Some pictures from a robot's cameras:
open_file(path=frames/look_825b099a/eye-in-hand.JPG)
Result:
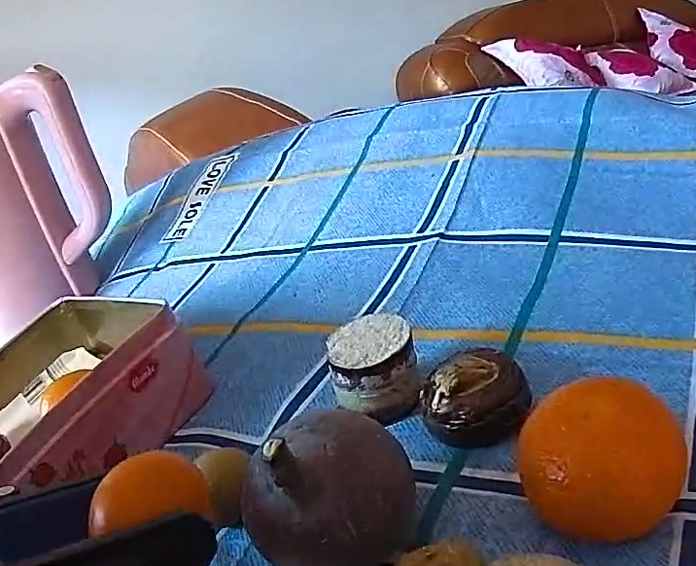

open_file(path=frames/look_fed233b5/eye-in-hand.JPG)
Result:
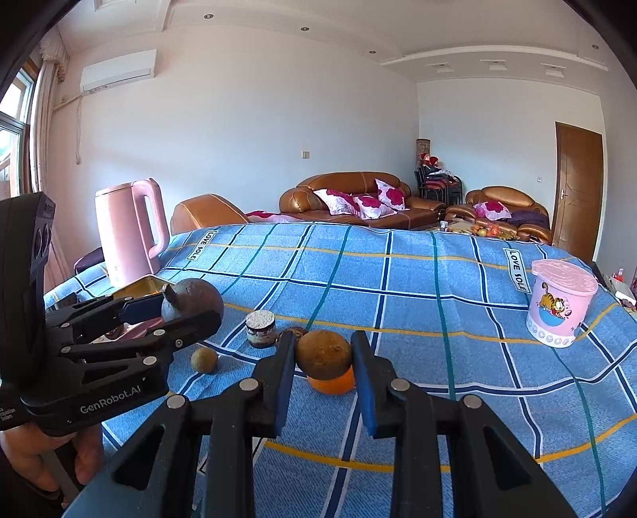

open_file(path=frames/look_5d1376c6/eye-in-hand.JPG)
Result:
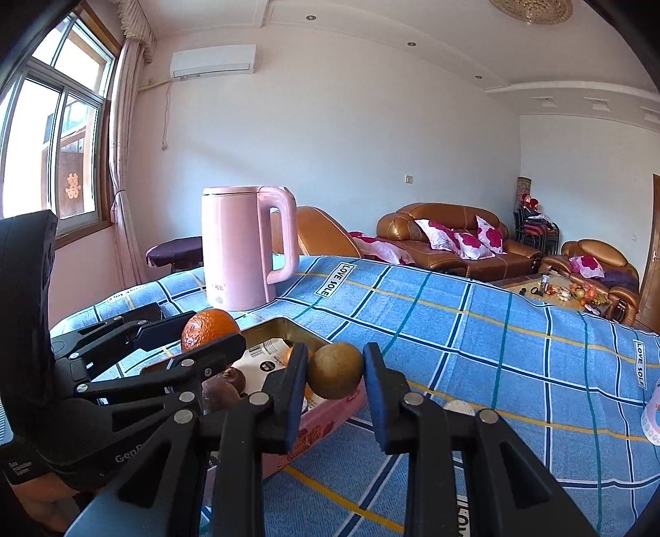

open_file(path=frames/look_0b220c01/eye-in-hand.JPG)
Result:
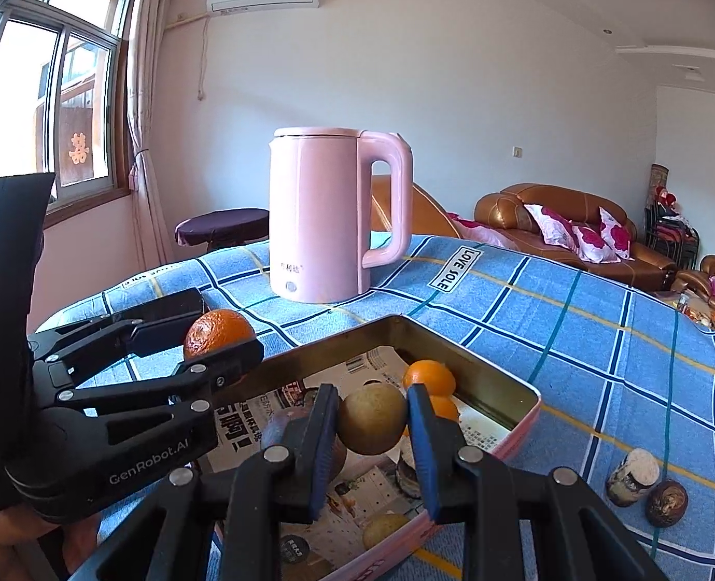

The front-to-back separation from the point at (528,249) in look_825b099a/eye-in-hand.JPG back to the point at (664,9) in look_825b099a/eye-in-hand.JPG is 240.8 centimetres.
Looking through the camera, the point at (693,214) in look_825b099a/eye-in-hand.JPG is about 27.4 centimetres away.
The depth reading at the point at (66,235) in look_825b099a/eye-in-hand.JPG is 48.3 centimetres.
